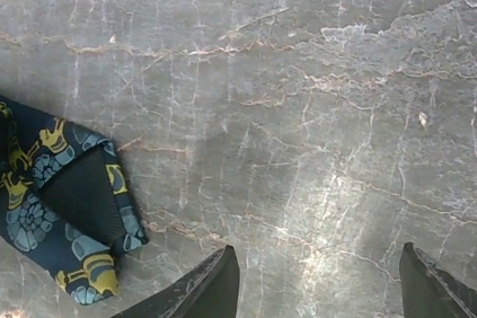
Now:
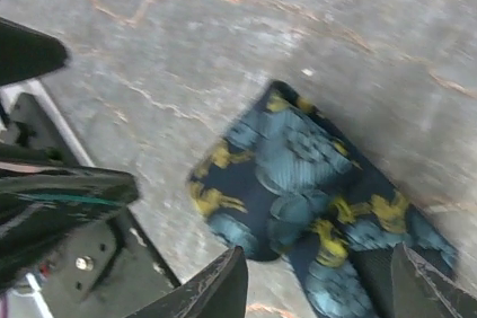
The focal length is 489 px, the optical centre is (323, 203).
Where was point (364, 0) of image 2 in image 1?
[2, 2]
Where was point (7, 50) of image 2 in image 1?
out of view
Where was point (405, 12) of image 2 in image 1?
[35, 1]
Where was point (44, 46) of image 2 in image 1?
moved
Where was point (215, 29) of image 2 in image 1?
out of view
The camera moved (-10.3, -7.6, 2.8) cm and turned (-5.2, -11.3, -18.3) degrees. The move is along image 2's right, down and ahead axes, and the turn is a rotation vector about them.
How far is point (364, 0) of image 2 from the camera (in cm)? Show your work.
Match in image 1: (2, 2)
Lens distortion: small
With the camera's turn undone = (2, 2) rotated by (5.2, 11.3, 18.3) degrees = (192, -104)
Disparity in x = 192 − 364 = -172 px
Pixels from centre = 192 − 323 = -131 px
Depth = (focal length × move right − pixels from centre × move ahead) ÷ disparity = (489 × (-10.3) − (-131) × 2.8) ÷ (-172) = (-5036.7 − (-366.8)) ÷ (-172) = -4669.9 ÷ (-172) = 27.2 cm
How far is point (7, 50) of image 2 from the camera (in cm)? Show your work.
Match in image 1: out of view, so can't triangulate
Depth ≈ 20.3 cm
